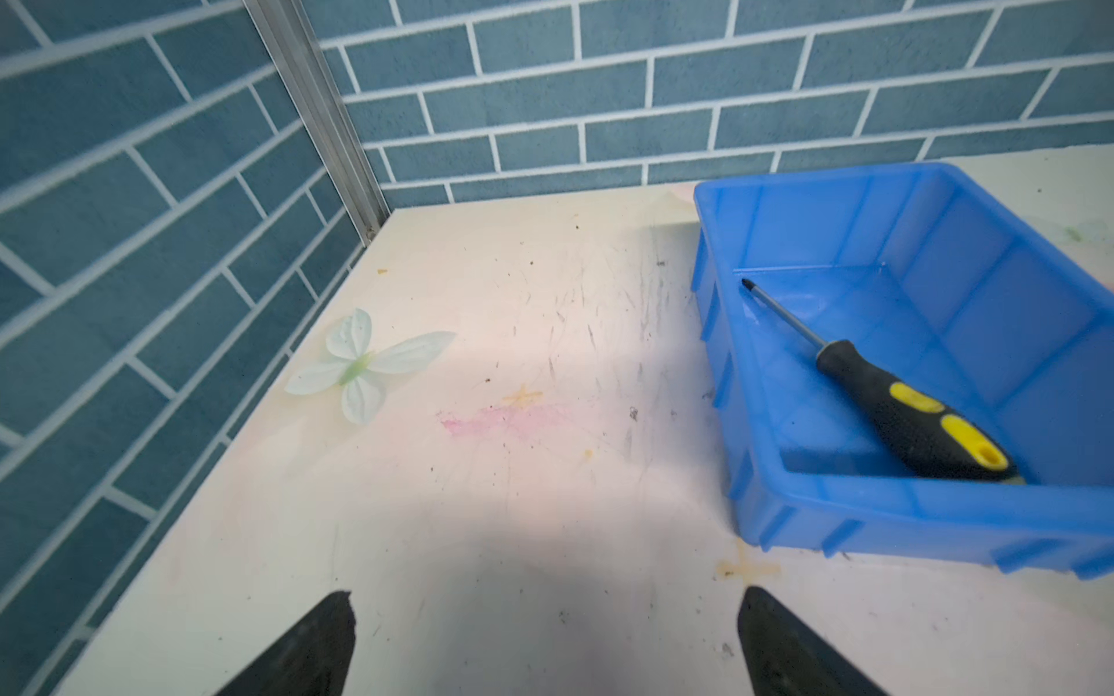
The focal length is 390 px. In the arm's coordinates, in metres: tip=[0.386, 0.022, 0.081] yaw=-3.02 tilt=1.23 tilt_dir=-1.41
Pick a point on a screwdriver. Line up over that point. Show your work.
Screwdriver: at (904, 414)
Spot straight below the gripper: (576, 641)
Offset right in the picture ≈ 0.149 m
Offset up in the picture ≈ 0.069 m
Picture right, in the arm's axes = (cos(yaw), sin(yaw)) = (cos(-3.02), sin(-3.02)) = (-0.993, -0.121)
Picture up, in the arm's axes = (-sin(yaw), cos(yaw)) = (0.121, -0.993)
Move = offset right × picture right + offset up × picture up = 0.149 × (-0.993, -0.121) + 0.069 × (0.121, -0.993) = (-0.140, -0.087) m
Goal = tip + move = (0.386, 0.022) + (-0.140, -0.087) = (0.246, -0.065) m
Length of the move = √((-0.140)² + (-0.087)²) = 0.165 m
Lined up before moving (within 0.02 m)? 0.165 ≥ 0.02, so no
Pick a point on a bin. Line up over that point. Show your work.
Bin: at (904, 525)
Spot straight below the gripper: (576, 641)
Offset right in the picture ≈ 0.103 m
Offset up in the picture ≈ 0.016 m
Picture right, in the arm's axes = (cos(yaw), sin(yaw)) = (cos(-3.02), sin(-3.02)) = (-0.993, -0.121)
Picture up, in the arm's axes = (-sin(yaw), cos(yaw)) = (0.121, -0.993)
Move = offset right × picture right + offset up × picture up = 0.103 × (-0.993, -0.121) + 0.016 × (0.121, -0.993) = (-0.100, -0.028) m
Goal = tip + move = (0.386, 0.022) + (-0.100, -0.028) = (0.286, -0.006) m
Length of the move = √((-0.100)² + (-0.028)²) = 0.104 m
Lined up before moving (within 0.02 m)? 0.104 ≥ 0.02, so no
